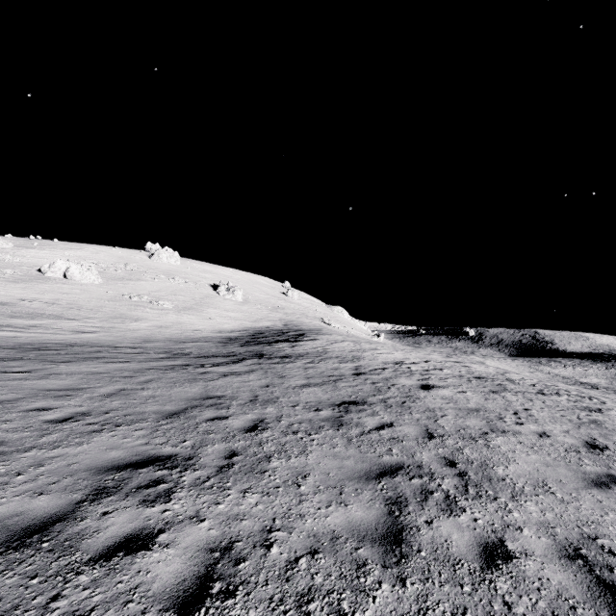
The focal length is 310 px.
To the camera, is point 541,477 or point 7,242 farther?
point 7,242

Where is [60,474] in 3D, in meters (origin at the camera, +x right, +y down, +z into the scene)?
(-3.72, 2.49, 4.62)

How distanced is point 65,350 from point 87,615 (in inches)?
658

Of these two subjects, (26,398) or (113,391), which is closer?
(26,398)

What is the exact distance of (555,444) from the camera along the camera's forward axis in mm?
7344

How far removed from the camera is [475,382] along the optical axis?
14750 millimetres

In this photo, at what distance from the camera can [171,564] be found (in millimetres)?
3131

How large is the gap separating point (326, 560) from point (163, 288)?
55590mm

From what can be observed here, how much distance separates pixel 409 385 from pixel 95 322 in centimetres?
2964

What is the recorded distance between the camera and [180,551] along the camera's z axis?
331cm

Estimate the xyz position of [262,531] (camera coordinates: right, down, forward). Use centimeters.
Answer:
(-55, 269, 370)

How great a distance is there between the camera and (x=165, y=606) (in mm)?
2680

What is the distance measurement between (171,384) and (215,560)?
824 centimetres

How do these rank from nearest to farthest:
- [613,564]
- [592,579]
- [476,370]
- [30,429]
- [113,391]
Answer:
[592,579]
[613,564]
[30,429]
[113,391]
[476,370]

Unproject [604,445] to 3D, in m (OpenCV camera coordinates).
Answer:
(7.40, 3.42, 7.68)

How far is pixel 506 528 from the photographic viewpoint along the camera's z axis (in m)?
4.05

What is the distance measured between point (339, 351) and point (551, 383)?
1383cm

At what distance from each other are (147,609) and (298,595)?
1.32m

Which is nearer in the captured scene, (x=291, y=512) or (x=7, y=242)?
(x=291, y=512)

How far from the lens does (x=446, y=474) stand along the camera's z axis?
538 centimetres

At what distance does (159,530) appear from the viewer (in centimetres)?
360

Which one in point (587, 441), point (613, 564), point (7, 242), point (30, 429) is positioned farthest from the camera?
point (7, 242)

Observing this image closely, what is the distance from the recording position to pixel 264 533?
12.0 ft
